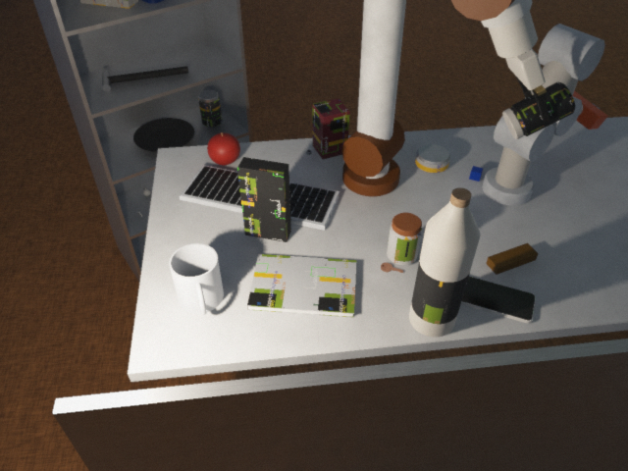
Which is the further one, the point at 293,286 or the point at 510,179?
the point at 510,179

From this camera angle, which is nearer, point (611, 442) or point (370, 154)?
point (611, 442)

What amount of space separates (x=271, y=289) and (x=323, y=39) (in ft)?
10.984

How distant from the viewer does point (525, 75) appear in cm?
94.8

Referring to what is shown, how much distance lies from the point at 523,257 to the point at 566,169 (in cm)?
38.9

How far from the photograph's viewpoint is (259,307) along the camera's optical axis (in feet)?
3.573

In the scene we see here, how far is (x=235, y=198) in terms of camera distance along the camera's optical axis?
4.312ft

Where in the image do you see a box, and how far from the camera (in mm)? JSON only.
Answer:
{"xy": [265, 198], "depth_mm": 1157}

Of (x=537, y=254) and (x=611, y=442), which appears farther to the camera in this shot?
(x=537, y=254)

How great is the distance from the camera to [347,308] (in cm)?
108.3

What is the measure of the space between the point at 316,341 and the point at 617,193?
847mm

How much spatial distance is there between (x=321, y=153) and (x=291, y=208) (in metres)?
0.229

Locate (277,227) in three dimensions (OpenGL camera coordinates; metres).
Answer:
(-0.079, 0.018, -1.205)

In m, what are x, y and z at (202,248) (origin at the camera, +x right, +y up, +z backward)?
(-0.216, -0.026, -1.086)

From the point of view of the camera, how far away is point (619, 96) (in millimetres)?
3513

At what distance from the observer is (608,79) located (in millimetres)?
3665

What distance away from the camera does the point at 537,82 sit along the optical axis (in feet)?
3.146

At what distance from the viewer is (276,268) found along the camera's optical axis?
1.159m
